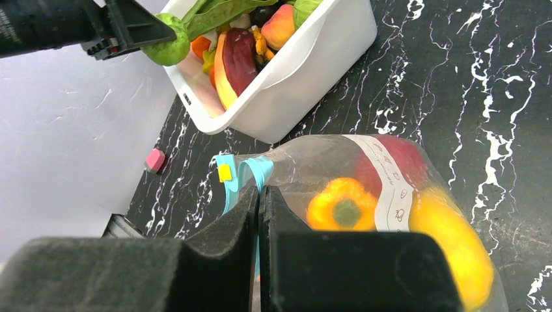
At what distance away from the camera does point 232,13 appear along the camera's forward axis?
502mm

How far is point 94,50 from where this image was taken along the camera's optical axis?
0.362 m

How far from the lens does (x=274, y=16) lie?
1.645 feet

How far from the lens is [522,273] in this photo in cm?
26.9

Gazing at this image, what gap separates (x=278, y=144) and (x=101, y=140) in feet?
1.523

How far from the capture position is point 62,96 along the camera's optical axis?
0.603 m

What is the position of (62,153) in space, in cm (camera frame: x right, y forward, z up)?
(-47.9, 62.6, 1.2)

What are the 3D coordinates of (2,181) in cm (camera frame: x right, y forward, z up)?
(-55.0, 56.1, -4.5)

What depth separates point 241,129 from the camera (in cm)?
42.4

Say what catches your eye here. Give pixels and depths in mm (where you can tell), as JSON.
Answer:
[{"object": "small pink block", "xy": [155, 160], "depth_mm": 677}, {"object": "yellow pepper", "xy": [344, 207]}]

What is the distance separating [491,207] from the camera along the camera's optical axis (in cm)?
29.9

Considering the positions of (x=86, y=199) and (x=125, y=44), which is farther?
(x=86, y=199)

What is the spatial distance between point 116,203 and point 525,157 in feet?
2.697

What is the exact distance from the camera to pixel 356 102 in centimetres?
43.5

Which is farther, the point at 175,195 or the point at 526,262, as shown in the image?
the point at 175,195

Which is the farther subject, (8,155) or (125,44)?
(8,155)

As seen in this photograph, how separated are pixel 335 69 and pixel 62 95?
0.580 m

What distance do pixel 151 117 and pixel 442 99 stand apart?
0.678 m
